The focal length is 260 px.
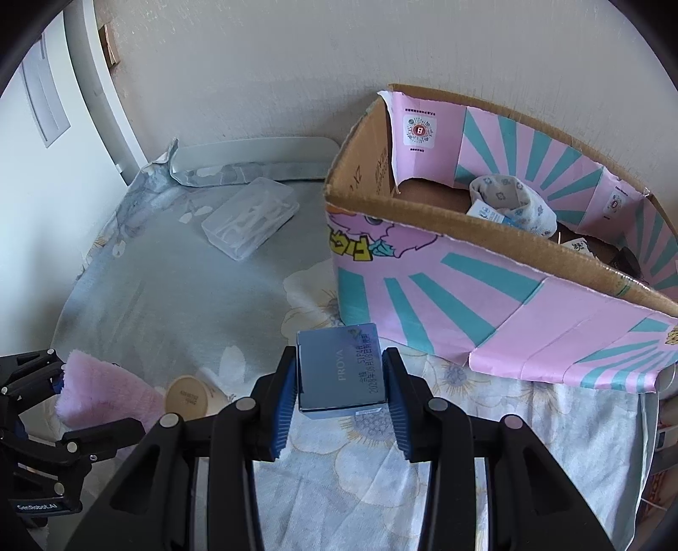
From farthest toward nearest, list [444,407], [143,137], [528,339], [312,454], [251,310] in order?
[143,137]
[251,310]
[312,454]
[528,339]
[444,407]

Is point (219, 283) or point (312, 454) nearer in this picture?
point (312, 454)

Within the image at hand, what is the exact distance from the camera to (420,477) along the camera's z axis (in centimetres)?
11.4

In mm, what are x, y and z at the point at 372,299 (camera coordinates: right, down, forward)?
(16, 6, 125)

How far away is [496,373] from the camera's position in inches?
5.35

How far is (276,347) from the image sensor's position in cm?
16.7

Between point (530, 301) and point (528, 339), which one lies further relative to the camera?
point (528, 339)

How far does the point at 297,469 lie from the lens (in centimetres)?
12.3

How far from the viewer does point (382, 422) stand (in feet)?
0.445

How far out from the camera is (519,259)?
7.0cm

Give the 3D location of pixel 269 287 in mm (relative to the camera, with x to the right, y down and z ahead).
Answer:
(-52, 0, 193)

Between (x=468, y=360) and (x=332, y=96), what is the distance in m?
0.248

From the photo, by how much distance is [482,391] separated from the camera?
13.6 centimetres

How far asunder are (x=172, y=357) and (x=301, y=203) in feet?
0.588

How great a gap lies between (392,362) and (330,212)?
0.062 meters

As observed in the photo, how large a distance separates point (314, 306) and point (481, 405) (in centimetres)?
13.0

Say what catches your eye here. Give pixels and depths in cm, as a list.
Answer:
- small blue box [341, 371]: 10.3 cm
- patterned sock [513, 203]: 16.9 cm

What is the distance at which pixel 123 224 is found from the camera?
0.252 metres
